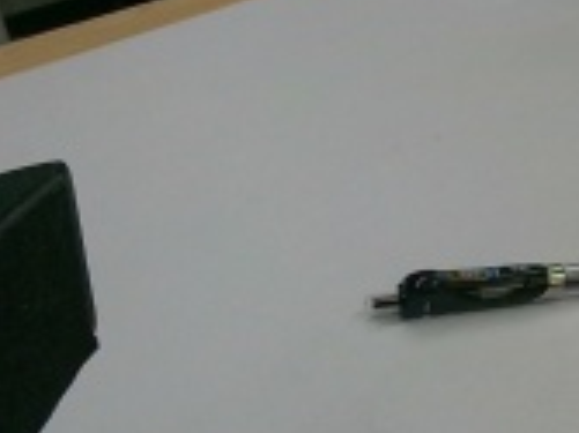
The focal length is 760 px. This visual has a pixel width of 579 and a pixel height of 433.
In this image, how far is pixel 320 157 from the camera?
13.39 inches

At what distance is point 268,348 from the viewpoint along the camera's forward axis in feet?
0.825

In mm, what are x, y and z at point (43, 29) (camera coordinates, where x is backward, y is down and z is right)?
(-1853, -436, -563)

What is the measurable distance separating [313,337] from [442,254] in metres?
0.059

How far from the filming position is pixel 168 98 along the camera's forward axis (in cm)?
40.5

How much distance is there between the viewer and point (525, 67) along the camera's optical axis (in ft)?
1.259

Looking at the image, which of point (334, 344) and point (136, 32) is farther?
point (136, 32)

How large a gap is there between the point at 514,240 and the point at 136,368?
0.141m

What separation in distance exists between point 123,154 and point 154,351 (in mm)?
134

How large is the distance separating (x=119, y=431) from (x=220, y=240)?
0.299 feet

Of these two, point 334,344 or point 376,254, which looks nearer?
point 334,344

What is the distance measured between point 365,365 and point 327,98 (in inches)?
7.09

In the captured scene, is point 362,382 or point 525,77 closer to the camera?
point 362,382

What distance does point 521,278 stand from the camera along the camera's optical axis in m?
0.243

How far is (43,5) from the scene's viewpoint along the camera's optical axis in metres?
1.809

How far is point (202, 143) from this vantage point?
0.363 meters

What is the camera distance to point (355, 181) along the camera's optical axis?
32.1 cm

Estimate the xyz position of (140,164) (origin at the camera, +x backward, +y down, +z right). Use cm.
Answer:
(-35.5, -2.3, -6.6)

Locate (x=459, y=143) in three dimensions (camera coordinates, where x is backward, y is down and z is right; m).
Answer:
(-0.333, -0.033, 0.077)

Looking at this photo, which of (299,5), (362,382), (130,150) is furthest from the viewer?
(299,5)

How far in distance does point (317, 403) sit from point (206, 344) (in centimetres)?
4.7

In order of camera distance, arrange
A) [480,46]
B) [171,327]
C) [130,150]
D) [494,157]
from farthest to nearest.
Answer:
[480,46], [130,150], [494,157], [171,327]

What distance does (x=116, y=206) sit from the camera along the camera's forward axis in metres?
0.332
